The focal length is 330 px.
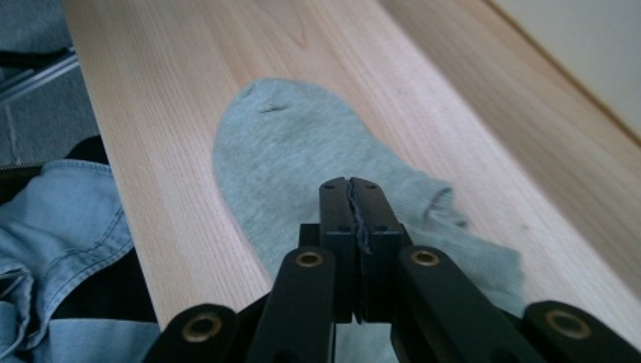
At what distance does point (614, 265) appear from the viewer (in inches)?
4.91

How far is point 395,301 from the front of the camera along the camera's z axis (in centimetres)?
6.9

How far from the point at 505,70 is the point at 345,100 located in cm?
7.8

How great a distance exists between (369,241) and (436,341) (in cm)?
2.2

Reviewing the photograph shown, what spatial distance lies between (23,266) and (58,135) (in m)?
1.02

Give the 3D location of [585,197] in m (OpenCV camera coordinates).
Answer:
(0.109, 0.007, 0.133)

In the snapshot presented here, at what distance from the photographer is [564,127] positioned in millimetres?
143

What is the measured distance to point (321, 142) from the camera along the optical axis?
0.16 metres

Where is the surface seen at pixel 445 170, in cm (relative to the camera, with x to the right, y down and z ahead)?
(5.6, -0.5, 14.7)

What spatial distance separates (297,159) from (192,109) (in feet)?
0.23

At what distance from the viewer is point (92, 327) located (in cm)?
20.1

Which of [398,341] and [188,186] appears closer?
[398,341]

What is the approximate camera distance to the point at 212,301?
0.15 meters

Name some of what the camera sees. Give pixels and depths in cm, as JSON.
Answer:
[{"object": "sock", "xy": [303, 159], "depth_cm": 15.6}]

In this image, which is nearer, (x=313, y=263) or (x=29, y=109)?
(x=313, y=263)

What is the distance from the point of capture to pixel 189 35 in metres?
0.20

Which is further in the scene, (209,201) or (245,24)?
(245,24)

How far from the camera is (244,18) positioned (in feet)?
0.64
